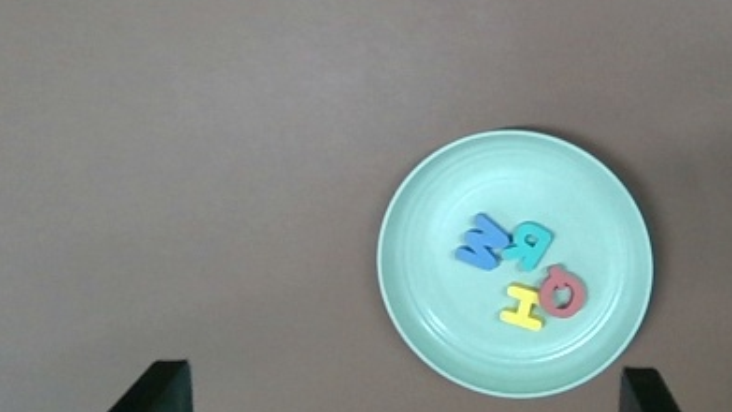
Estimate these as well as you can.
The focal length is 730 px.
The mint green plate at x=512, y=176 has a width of 19.9 cm.
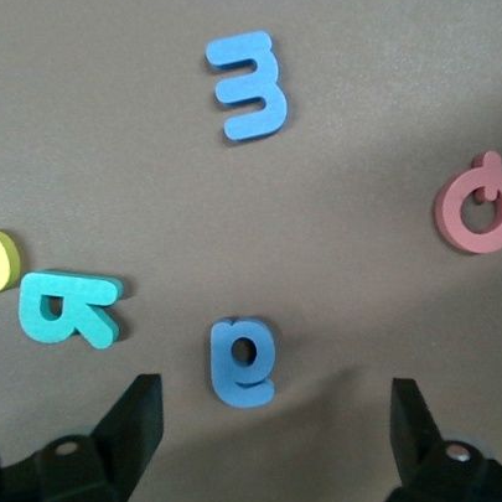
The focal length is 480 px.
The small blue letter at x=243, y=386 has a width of 2.3 cm.
